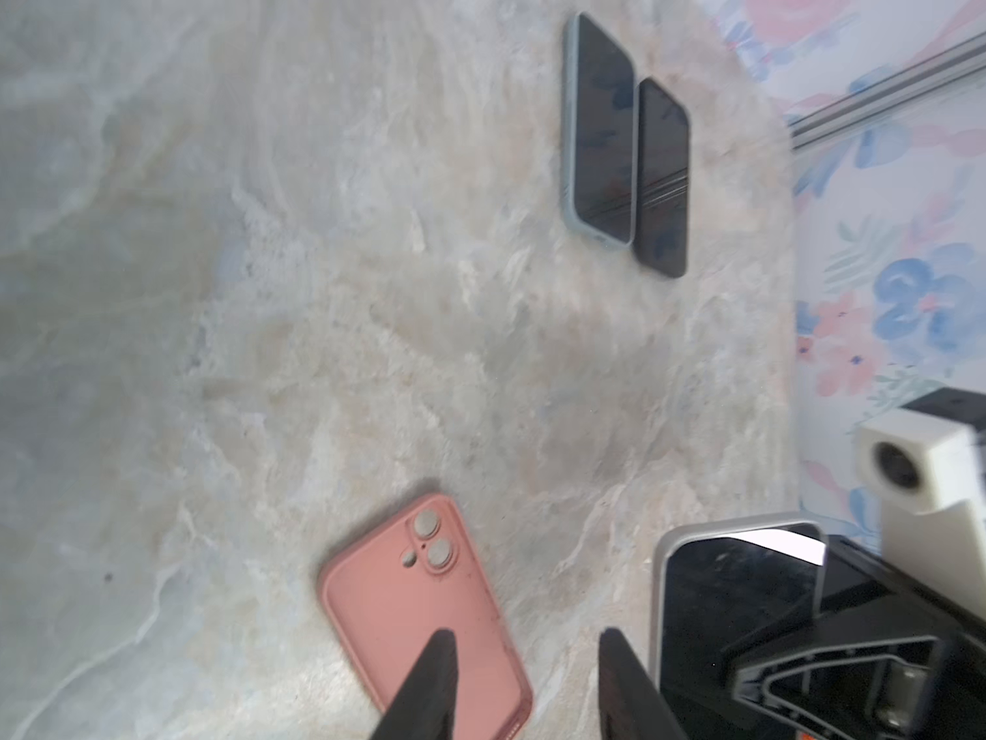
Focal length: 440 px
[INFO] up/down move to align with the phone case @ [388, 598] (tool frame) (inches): down 3.6
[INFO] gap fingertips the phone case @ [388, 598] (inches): 5.8
